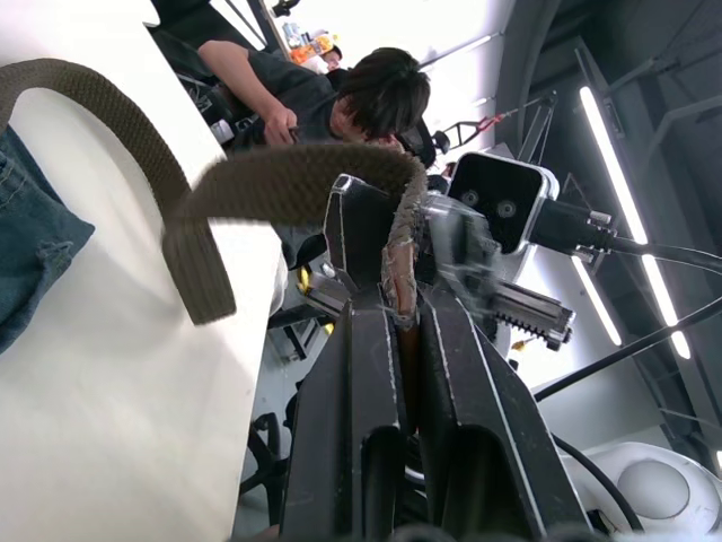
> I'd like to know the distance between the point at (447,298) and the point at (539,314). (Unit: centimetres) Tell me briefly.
8.7 centimeters
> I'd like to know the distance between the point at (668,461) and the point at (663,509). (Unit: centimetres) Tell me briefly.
3.2 centimeters
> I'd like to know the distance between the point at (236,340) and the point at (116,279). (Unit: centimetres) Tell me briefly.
12.8 centimeters
